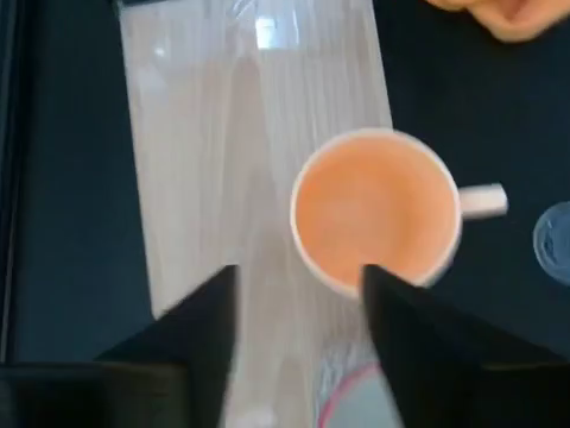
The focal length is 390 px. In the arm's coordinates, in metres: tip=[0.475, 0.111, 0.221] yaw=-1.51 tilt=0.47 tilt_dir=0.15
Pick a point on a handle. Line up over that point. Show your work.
Handle: pixel (483, 202)
Going straight down, the gripper lands at: (293, 273)
Error right in the image ≈ 0.158 m
Error up in the image ≈ 0.056 m
Image right, in the arm's axes = (cos(yaw), sin(yaw)) = (cos(-1.51), sin(-1.51)) = (0.061, -0.998)
Image up, in the arm's axes = (-sin(yaw), cos(yaw)) = (0.998, 0.061)
Move = error right × image right + error up × image up = 0.158 × (0.061, -0.998) + 0.056 × (0.998, 0.061) = (0.066, -0.154) m
Goal = tip + move = (0.475, 0.111) + (0.066, -0.154) = (0.541, -0.043) m
Distance to move = √(0.066² + (-0.154)²) = 0.168 m
Lined up already (within 0.02 m)? 0.168 ≥ 0.02, so no
